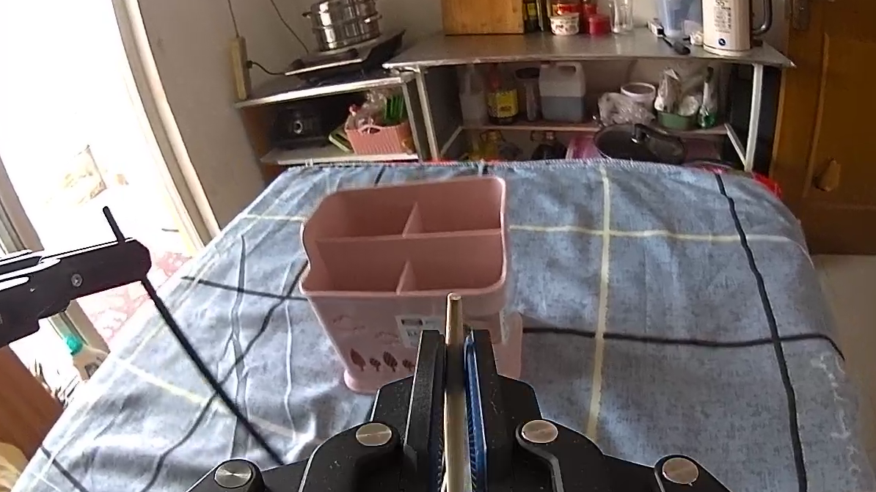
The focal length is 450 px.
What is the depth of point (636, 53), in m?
1.08
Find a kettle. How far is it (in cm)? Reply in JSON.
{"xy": [728, 5], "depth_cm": 89.7}
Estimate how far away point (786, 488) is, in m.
0.20
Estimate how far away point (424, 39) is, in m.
1.58
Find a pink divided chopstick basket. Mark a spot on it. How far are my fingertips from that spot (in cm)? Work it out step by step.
Where the fingertips would meet: at (453, 356), depth ~ 12.9 cm
Pink divided chopstick basket: at (385, 250), depth ~ 33.0 cm
Forward = object depth - fingertip depth = 33.0 - 12.9 = 20.1 cm
Right of the fingertips ~ -4.8 cm
Down from the fingertips ~ -2.3 cm
Straight-line distance = sqrt(forward**2 + right**2 + down**2) = sqrt(20.1**2 + (-4.8)**2 + (-2.3)**2) = 20.8 cm
